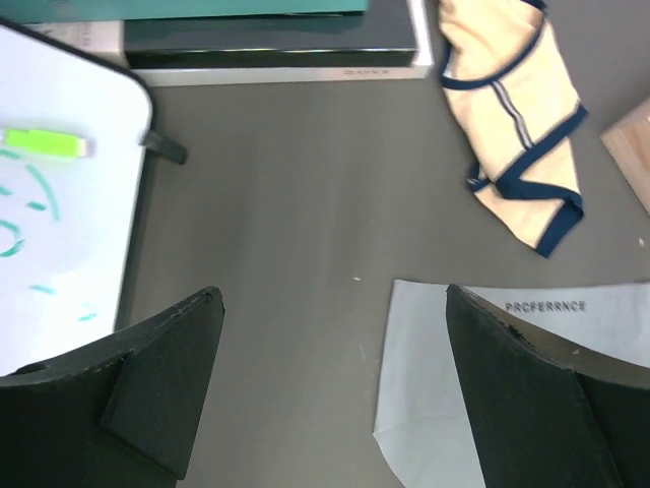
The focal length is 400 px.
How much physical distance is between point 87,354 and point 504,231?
0.337 m

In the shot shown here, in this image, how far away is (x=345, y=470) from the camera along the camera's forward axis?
322 millimetres

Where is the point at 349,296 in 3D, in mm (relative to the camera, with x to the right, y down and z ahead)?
(16, 42, 327)

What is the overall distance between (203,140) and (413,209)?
0.181 m

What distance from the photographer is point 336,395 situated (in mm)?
323

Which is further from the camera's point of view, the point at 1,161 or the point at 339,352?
the point at 339,352

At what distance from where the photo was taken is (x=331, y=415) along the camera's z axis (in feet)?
1.056

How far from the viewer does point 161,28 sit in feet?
0.902

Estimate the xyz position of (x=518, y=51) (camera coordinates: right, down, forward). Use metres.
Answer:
(0.162, -0.167, 0.339)

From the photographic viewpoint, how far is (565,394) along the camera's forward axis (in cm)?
7.1

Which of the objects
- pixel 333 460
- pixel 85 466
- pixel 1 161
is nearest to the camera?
pixel 85 466

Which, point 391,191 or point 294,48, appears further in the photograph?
point 391,191

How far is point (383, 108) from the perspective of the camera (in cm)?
33.6

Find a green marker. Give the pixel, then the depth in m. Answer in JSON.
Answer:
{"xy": [46, 142], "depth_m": 0.232}

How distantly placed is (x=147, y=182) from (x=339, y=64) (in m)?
0.175

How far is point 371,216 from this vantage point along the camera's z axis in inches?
13.06

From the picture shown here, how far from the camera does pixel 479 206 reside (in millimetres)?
346

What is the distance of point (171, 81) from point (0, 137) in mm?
123
